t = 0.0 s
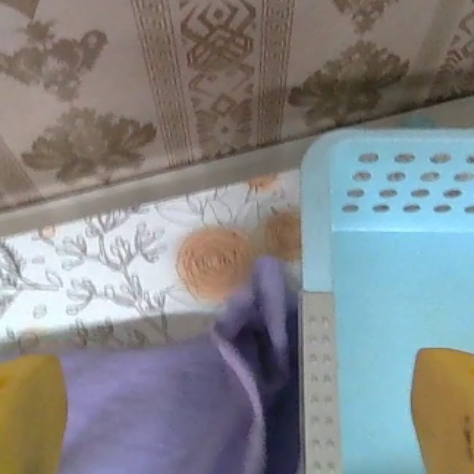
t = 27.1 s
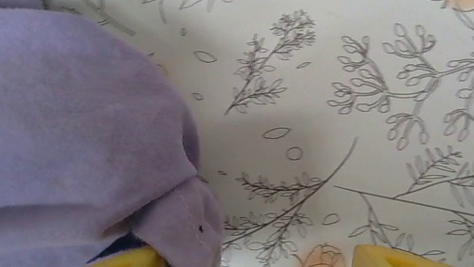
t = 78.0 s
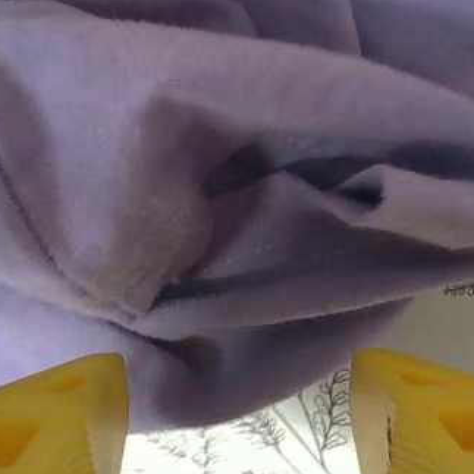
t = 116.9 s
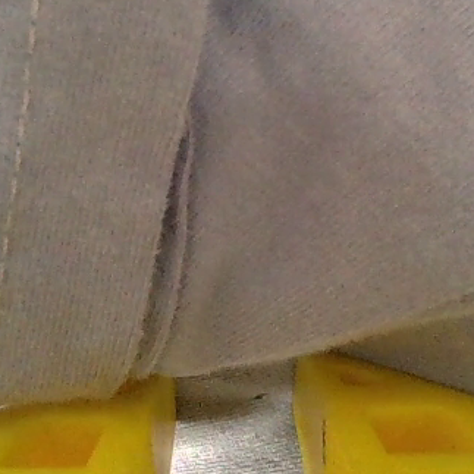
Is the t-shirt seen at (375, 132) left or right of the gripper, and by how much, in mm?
Right: 16 millimetres.
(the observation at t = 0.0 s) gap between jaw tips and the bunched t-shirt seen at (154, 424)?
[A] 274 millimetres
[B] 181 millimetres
[B] 181 millimetres
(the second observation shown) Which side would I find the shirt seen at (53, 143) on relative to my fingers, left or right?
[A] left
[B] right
[A] left
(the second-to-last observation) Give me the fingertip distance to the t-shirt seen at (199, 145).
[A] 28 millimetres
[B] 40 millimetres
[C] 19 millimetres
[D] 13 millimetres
[B] 40 millimetres
